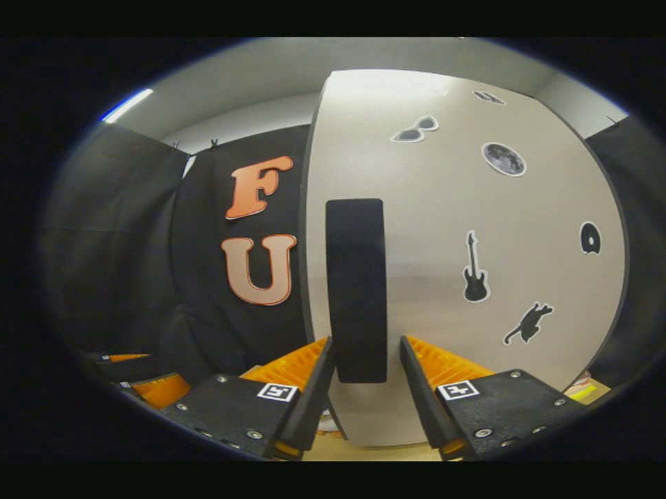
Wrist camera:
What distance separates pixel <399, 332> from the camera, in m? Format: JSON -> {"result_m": 0.14}
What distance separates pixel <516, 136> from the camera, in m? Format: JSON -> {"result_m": 0.14}
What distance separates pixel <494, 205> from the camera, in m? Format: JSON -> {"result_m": 0.14}
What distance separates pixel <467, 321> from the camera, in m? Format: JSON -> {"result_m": 0.13}
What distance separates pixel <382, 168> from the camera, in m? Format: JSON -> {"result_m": 0.15}
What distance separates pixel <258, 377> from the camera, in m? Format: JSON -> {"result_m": 0.08}
